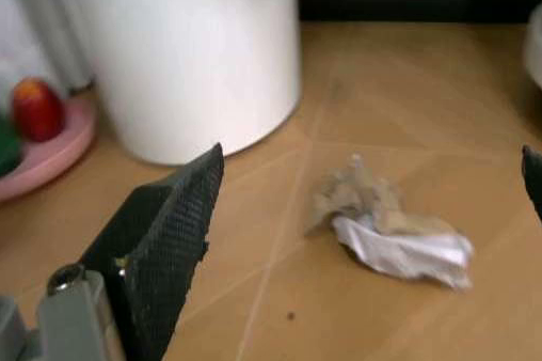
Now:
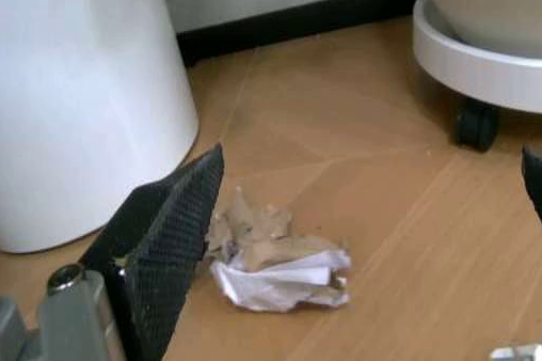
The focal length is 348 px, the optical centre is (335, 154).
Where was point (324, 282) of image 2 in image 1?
[459, 262]
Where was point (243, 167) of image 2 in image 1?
[349, 136]
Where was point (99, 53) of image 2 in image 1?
[247, 3]
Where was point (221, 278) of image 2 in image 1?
[348, 233]
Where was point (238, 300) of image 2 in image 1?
[364, 257]
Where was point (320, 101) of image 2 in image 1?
[420, 91]
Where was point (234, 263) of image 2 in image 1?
[364, 223]
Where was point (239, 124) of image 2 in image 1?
[340, 94]
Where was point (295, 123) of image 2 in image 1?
[396, 106]
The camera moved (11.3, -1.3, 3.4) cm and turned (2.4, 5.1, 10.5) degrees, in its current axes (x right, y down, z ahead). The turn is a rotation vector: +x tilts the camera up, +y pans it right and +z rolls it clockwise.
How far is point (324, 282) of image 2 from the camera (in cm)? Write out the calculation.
Same point in image 1: (459, 262)
Lens distortion: small, but non-square pixels can throw off triangulation
Depth ≈ 31.4 cm
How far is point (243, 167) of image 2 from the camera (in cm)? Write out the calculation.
Same point in image 1: (349, 136)
Lens distortion: small
With the camera's turn undone = (349, 136) rotated by (-2.4, -5.1, -10.5) degrees = (316, 151)
Shift in x = 316 - 243 = 73 px
Pixels from centre = 316 - 335 = -19 px
Depth = (focal length × move right - pixels from centre × move ahead) / shift = (348 × 11.3 - (-19) × 3.4) / 73 = (3932.4 - (-64.6)) / 73 = 3997 / 73 = 54.8 cm
